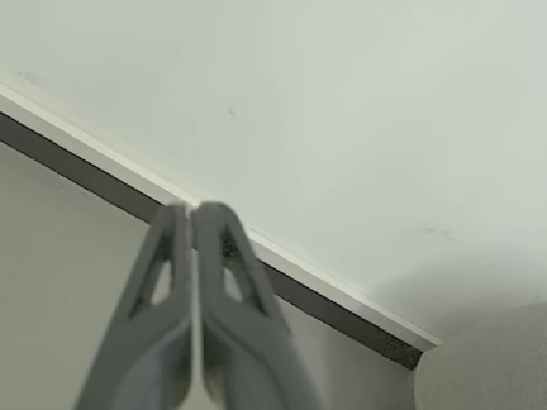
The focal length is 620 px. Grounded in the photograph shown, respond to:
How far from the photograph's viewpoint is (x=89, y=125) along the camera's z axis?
66.4cm

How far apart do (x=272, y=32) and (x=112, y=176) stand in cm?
25.7

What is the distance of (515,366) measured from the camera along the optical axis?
640mm

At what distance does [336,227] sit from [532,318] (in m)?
0.22

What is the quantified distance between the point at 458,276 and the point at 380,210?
0.493 ft

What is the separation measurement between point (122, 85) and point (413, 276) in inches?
17.13

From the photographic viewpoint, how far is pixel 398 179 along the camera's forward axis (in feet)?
2.33

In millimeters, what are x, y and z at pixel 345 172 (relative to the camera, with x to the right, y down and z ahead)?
(77, -37, 705)

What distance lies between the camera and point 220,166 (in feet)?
2.30

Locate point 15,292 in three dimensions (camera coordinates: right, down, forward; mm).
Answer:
(-252, 87, 582)

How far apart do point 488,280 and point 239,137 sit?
0.37 meters

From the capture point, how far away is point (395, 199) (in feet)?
2.40

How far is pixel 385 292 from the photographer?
835mm

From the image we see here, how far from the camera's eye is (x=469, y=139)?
675 millimetres

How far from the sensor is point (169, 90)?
24.97 inches

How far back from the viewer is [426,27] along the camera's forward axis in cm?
59.2

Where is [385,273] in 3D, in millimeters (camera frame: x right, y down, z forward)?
(137, 86, 812)

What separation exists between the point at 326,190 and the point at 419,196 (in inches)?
4.10
